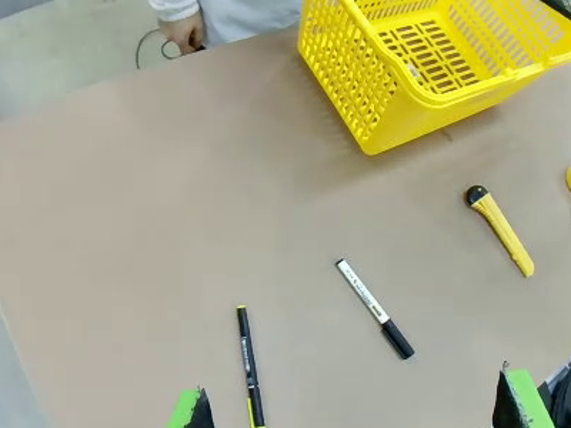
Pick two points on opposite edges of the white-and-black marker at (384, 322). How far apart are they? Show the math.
Real span ≈ 13.8 cm
Opposite edges: (339, 259), (409, 357)
Apparent span = √((409 − 339)² + (357 − 259)²) = 120 px
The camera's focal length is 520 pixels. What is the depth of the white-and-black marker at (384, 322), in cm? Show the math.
Distance = focal length × real span ÷ apparent span = 520 × 13.8 ÷ 120 = 59.8 cm
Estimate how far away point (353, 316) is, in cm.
57.8
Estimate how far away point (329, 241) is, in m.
0.599
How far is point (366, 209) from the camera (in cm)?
62.8
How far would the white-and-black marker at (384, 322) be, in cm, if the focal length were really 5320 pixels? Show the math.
Distance = focal length × real span ÷ apparent span = 5320 × 13.8 ÷ 120 = 611.8 cm
